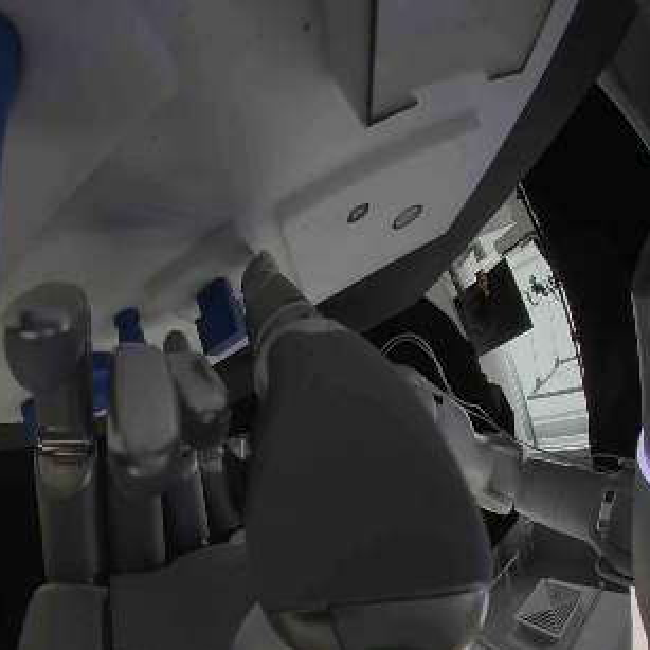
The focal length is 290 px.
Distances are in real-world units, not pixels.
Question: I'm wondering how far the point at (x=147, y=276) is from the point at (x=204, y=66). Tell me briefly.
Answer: Roughly 81 mm in a straight line.

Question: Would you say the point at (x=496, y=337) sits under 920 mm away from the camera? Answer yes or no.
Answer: no

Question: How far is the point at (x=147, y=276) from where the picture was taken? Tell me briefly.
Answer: Depth: 109 mm.

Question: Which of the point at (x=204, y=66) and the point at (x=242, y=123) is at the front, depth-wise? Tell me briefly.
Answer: The point at (x=204, y=66), it seems.

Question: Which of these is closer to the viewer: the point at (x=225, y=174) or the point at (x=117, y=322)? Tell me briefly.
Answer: Looks like the point at (x=225, y=174).

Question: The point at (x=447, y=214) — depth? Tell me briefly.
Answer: Roughly 238 mm from the viewpoint.

